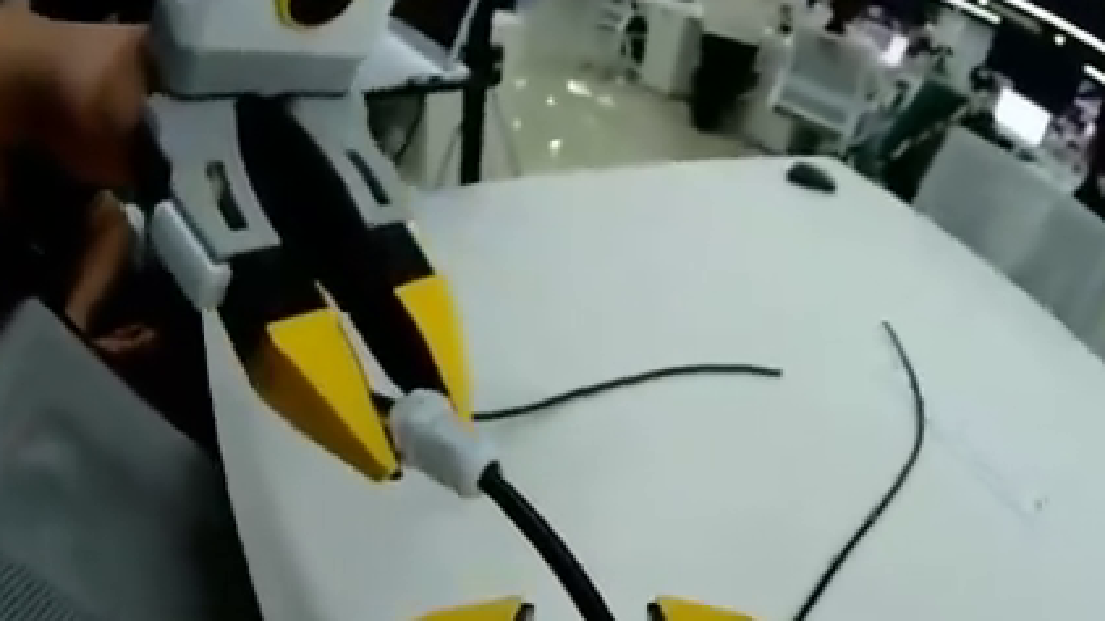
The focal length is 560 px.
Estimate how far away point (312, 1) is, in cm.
13.2
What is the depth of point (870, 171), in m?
2.430
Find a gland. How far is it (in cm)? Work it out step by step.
Pixel: (441, 449)
Endpoints: (425, 472), (453, 415)
Apparent size = sqrt((453 - 425)**2 + (472 - 415)**2) = 64 px
Real size ~ 1.6 cm
Depth = focal length * real size / apparent size = 560 * 1.6 / 64 = 14.0 cm
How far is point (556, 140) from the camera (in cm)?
299.0
